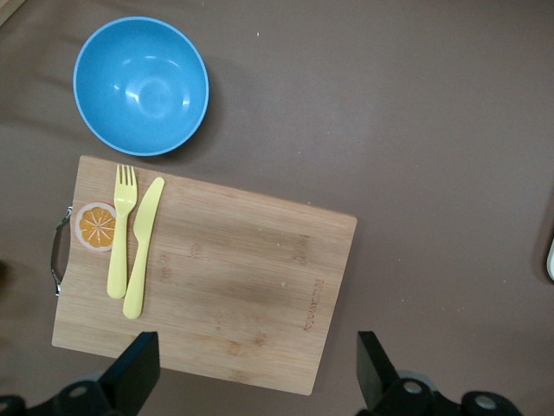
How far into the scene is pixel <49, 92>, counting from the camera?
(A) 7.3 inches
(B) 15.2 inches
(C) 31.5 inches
B
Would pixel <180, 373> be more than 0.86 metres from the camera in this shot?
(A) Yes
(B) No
B
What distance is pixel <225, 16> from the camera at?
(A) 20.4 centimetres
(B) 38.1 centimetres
B
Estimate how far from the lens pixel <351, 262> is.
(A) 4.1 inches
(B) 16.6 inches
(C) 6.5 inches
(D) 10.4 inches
B
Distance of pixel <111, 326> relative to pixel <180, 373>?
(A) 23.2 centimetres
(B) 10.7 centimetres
B
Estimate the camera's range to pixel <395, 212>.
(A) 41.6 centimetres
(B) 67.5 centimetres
A
